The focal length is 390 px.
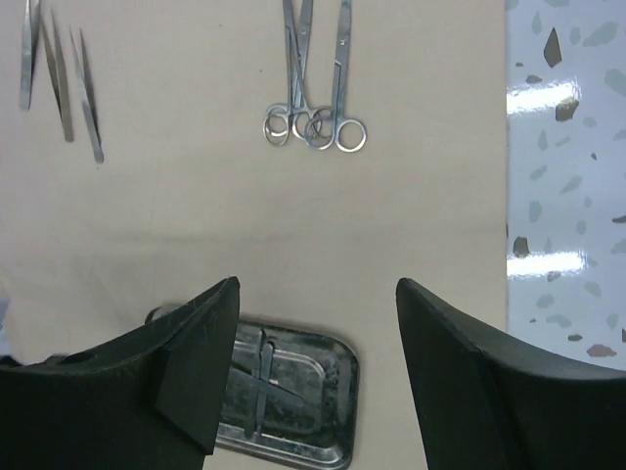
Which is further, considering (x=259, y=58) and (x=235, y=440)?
(x=235, y=440)

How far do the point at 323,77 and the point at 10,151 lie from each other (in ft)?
1.262

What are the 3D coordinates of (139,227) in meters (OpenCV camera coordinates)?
(-0.197, -0.015, 0.417)

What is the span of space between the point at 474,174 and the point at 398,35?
12.8cm

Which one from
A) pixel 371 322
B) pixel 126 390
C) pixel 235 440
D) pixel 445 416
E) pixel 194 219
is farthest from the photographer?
pixel 235 440

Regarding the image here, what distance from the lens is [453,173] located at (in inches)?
12.54

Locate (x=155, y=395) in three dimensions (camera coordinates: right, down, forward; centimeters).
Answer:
(-3.2, 3.0, 7.4)

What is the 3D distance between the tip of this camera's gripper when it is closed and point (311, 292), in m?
0.229

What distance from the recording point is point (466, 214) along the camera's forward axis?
32.3 cm

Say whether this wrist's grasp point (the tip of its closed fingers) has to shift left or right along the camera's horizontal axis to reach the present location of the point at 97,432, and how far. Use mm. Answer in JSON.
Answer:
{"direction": "left", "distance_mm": 33}

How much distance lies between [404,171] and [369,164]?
3.1cm

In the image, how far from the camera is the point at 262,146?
0.358 m

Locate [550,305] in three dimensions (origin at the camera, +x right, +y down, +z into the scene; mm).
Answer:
(194, 55, 323)

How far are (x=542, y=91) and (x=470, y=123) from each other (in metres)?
0.056

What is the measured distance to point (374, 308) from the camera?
1.190 feet

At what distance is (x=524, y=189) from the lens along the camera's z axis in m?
0.310

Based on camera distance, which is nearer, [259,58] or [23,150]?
[259,58]

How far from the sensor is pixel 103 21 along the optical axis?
377 millimetres

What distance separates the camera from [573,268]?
0.312m

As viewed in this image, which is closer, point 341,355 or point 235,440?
point 341,355

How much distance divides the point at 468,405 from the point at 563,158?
290 millimetres

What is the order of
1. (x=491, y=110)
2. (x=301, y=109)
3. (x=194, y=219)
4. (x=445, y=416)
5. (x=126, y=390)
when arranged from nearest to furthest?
(x=126, y=390)
(x=445, y=416)
(x=491, y=110)
(x=301, y=109)
(x=194, y=219)

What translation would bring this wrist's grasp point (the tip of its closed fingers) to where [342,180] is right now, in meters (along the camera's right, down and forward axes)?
(0.021, -0.072, 0.195)

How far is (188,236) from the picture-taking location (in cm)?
40.1

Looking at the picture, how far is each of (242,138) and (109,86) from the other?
0.158m

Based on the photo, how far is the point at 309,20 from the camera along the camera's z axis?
322 millimetres

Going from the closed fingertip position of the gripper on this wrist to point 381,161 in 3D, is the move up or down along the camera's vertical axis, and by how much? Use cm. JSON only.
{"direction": "up", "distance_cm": 8.7}
